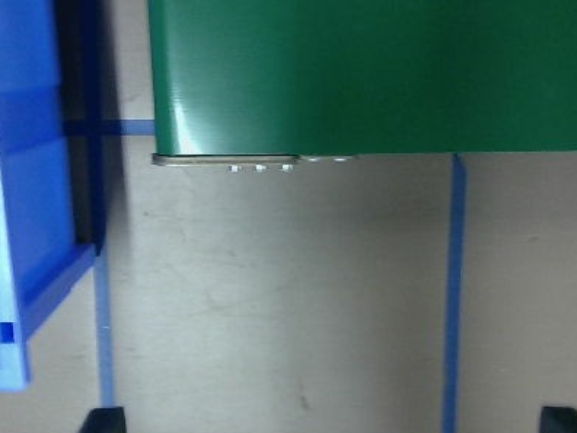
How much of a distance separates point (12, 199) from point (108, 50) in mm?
131

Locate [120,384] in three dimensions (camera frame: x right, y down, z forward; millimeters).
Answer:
(-117, 116, 478)

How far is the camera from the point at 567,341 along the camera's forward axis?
1.559 feet

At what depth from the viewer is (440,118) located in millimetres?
372

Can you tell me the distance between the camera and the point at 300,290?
0.464 metres

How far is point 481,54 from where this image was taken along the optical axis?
36.5cm

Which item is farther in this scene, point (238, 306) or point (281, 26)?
point (238, 306)

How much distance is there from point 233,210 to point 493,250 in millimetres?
177

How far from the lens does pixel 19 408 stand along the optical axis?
1.575 ft

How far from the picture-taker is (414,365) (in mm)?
477

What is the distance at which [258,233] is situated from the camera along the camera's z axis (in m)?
0.454

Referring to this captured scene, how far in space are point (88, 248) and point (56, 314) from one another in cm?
5.9

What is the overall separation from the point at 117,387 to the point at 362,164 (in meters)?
0.230

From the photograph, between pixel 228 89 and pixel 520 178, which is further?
pixel 520 178

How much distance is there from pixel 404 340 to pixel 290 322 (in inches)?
3.13

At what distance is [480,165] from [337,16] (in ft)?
0.497

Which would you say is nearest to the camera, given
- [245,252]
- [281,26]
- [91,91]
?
[281,26]

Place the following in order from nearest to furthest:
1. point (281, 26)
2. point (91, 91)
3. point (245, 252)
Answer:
1. point (281, 26)
2. point (91, 91)
3. point (245, 252)

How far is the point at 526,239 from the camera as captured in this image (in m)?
0.457

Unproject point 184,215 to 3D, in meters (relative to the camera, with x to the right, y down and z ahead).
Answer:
(-0.069, -0.001, 0.450)

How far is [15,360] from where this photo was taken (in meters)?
0.324

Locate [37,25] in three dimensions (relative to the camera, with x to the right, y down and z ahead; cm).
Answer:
(-14.2, -10.8, 37.5)

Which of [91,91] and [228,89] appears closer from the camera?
[228,89]
